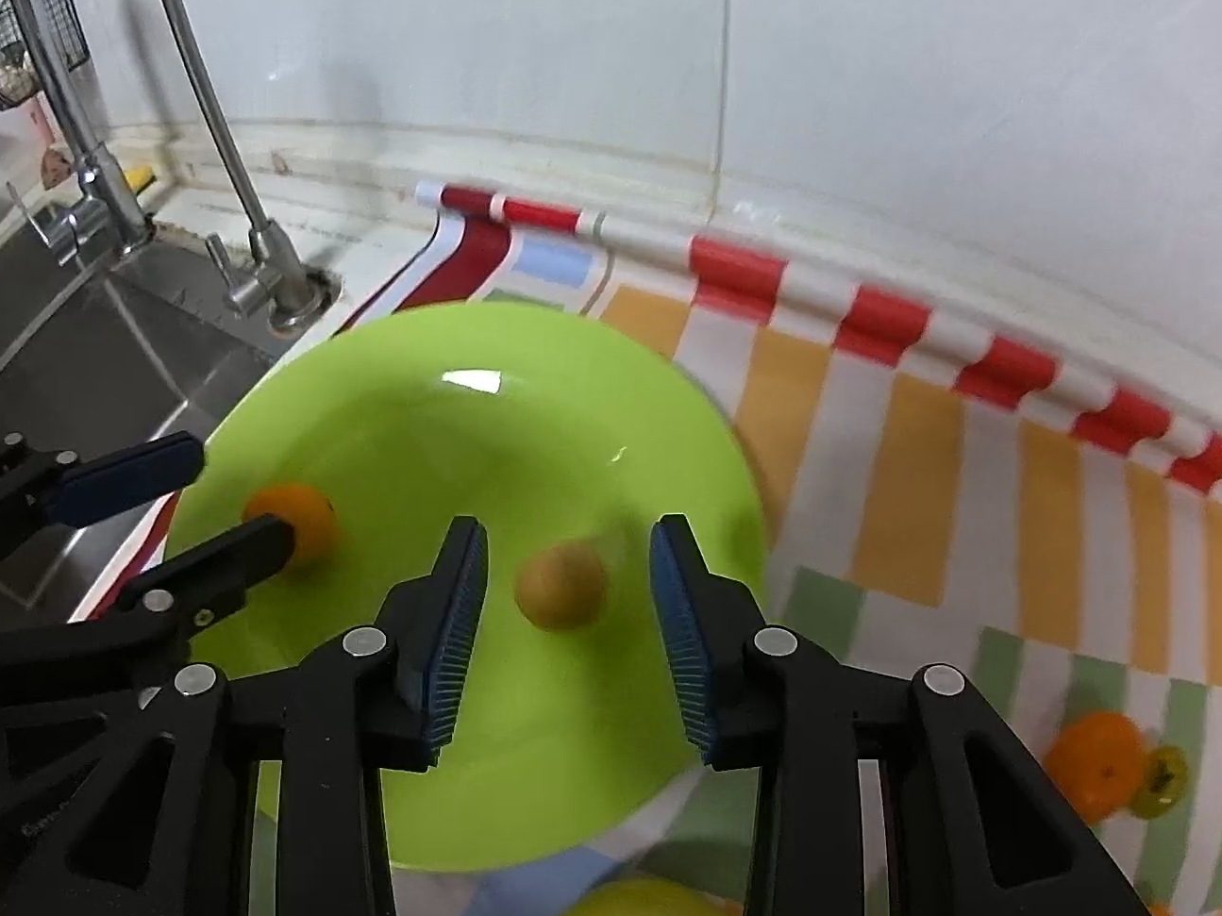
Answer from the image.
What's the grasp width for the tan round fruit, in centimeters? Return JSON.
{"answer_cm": 2.9}
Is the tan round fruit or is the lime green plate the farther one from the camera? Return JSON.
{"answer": "lime green plate"}
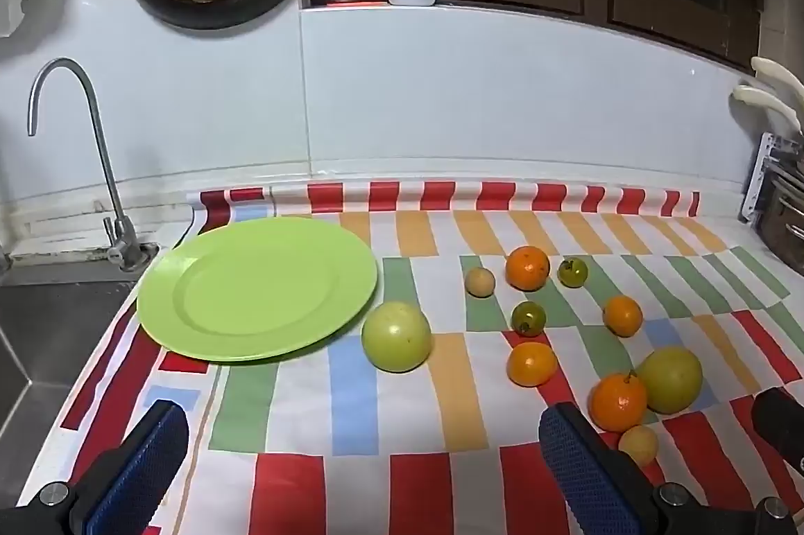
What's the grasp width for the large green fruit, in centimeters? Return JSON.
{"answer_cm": 4.8}
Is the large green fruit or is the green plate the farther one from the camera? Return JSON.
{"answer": "green plate"}
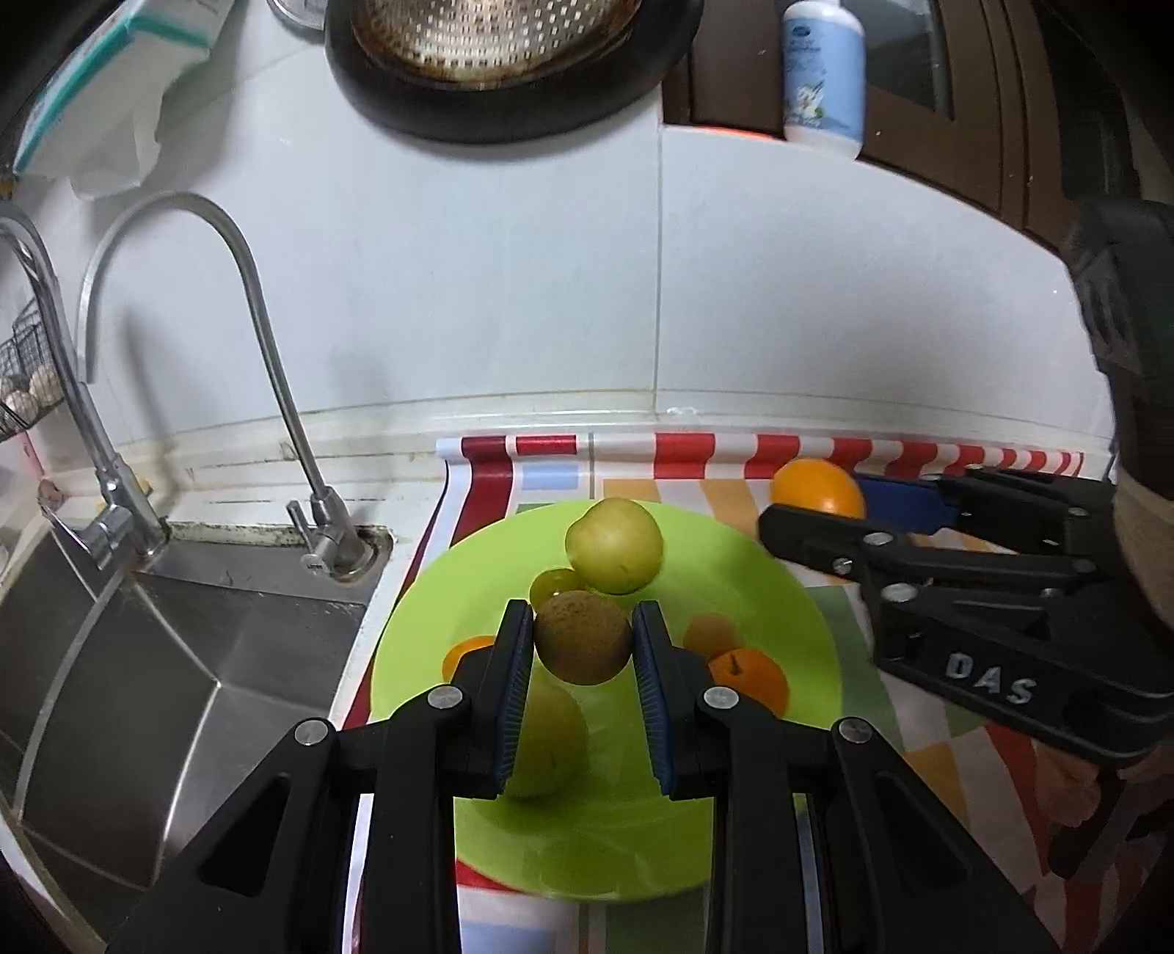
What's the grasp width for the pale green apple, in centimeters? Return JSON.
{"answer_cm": 4.9}
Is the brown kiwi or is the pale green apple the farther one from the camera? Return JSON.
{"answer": "pale green apple"}
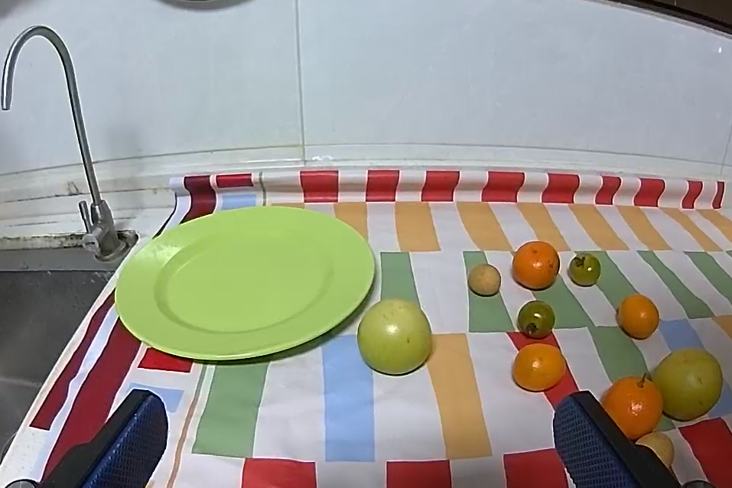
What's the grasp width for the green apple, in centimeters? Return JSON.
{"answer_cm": 5.0}
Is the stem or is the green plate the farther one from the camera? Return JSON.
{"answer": "green plate"}
